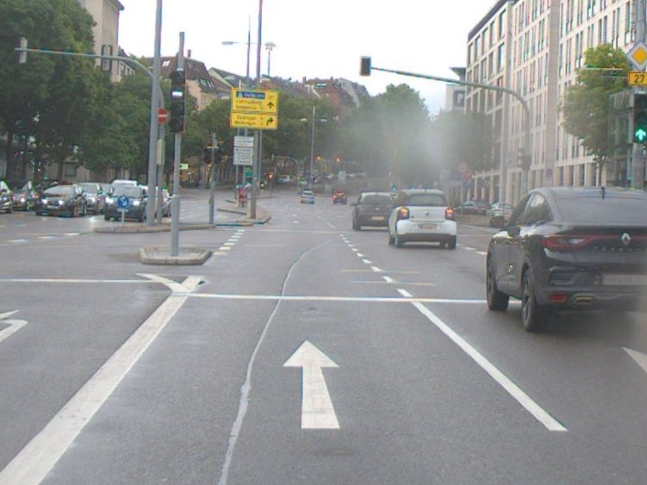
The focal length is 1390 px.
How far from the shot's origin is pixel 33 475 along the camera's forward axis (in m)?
7.52

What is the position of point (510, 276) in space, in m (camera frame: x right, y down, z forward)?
(2.28, 0.40, 16.97)

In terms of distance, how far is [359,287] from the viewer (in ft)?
70.9

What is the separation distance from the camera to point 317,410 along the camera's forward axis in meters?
9.90

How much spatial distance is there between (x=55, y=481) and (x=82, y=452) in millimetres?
707

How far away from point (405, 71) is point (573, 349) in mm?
41463

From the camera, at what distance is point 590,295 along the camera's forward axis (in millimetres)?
14238

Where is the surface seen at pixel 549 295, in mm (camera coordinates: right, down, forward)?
(2381, 525, 14686)

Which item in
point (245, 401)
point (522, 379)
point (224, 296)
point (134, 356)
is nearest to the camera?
point (245, 401)

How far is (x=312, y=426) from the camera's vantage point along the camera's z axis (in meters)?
9.32

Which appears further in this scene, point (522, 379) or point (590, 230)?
point (590, 230)

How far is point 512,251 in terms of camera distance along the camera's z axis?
56.4 feet

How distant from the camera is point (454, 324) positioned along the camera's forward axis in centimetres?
1607

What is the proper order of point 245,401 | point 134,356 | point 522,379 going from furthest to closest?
1. point 134,356
2. point 522,379
3. point 245,401

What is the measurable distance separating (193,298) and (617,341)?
6.65m

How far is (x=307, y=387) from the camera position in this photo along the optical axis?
36.3ft

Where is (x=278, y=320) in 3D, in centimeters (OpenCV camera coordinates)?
(-52, 86, 1621)

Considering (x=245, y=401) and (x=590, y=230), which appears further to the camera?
(x=590, y=230)

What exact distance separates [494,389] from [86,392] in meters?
3.16

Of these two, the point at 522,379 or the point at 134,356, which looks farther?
the point at 134,356

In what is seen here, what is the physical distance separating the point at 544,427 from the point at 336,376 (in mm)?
2547

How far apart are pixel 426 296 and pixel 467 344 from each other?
236 inches

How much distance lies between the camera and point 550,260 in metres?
14.5
